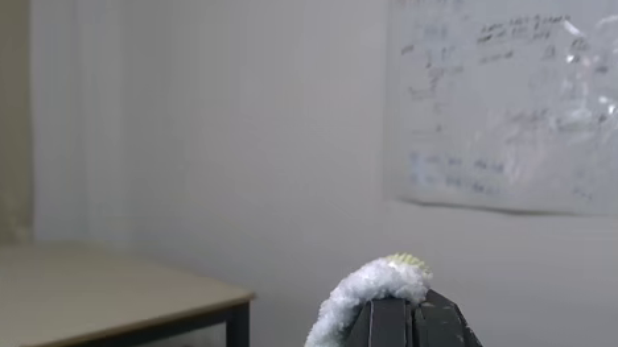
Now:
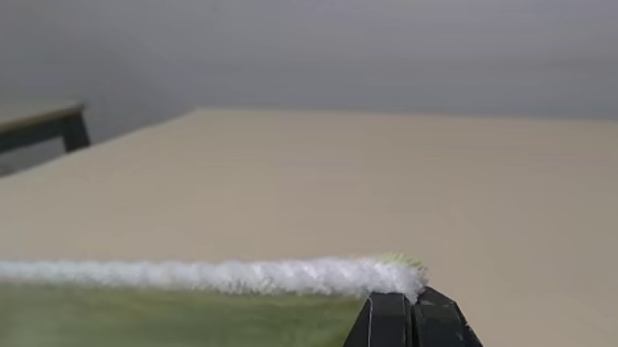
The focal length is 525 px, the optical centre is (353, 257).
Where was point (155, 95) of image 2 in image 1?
[308, 282]
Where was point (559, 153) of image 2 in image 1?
out of view
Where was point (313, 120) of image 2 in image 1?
out of view
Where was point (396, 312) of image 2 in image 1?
on the gripper
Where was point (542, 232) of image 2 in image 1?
out of view
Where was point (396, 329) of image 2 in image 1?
on the gripper
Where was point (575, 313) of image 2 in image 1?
out of view
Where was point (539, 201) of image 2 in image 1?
out of view
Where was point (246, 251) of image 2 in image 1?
out of view
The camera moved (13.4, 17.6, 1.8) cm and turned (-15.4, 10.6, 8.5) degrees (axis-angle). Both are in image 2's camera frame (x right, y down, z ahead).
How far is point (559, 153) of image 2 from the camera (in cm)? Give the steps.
Same point in image 1: out of view, so can't triangulate
Estimated depth ≈ 71.3 cm
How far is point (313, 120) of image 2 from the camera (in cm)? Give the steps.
Same point in image 1: out of view, so can't triangulate
Estimated depth ≈ 95.3 cm
